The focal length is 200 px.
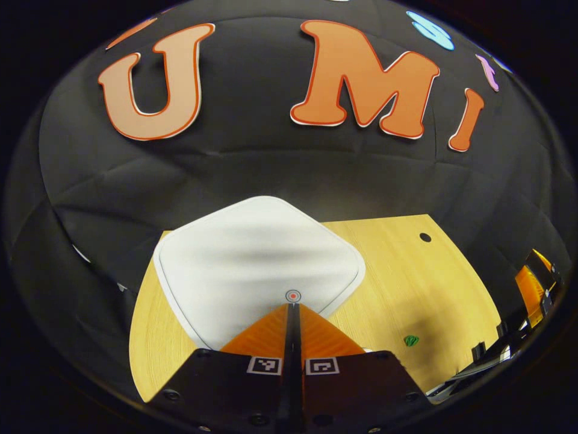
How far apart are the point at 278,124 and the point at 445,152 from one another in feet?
1.874

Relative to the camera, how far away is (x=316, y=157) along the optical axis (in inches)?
17.91

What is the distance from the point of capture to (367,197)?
611 millimetres

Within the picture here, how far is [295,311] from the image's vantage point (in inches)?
5.05

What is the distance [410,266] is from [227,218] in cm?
60.9

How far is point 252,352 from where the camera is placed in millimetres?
75

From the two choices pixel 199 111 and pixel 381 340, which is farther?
pixel 381 340

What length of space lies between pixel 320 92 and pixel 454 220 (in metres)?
0.998

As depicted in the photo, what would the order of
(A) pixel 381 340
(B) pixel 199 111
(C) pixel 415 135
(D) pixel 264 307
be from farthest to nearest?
(C) pixel 415 135
(A) pixel 381 340
(B) pixel 199 111
(D) pixel 264 307

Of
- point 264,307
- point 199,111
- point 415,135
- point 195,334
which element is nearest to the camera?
point 195,334

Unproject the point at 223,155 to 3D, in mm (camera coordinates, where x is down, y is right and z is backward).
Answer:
(-165, -153, -416)

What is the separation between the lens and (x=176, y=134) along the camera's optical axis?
337mm

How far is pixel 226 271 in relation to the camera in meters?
0.209

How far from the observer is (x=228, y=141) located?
0.389 meters

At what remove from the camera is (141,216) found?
0.531 meters

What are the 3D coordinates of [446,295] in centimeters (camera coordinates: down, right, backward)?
(29.7, 53.6, -44.0)

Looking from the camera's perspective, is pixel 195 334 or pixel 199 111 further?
pixel 199 111

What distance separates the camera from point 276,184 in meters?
0.514

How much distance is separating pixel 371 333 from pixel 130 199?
82.0 cm

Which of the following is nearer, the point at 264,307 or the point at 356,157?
the point at 264,307

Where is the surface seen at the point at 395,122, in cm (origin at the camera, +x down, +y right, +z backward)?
(-27.0, 26.6, -37.5)

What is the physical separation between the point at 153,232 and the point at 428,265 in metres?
1.057
